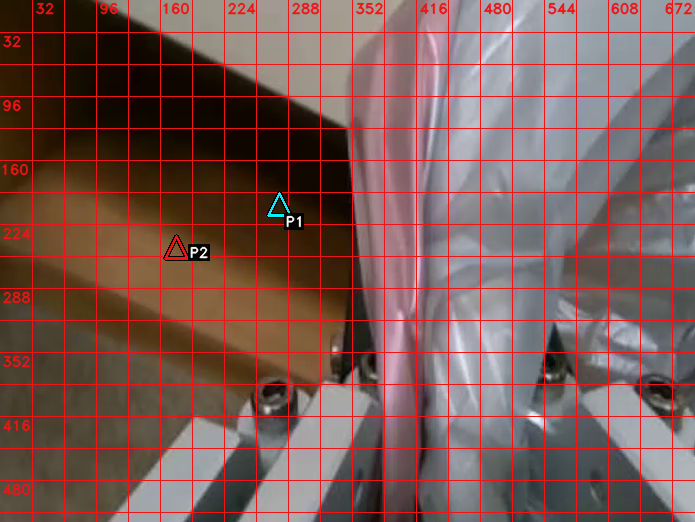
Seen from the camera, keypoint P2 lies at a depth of fifty-six centimetres.
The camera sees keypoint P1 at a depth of sixty-four centimetres.
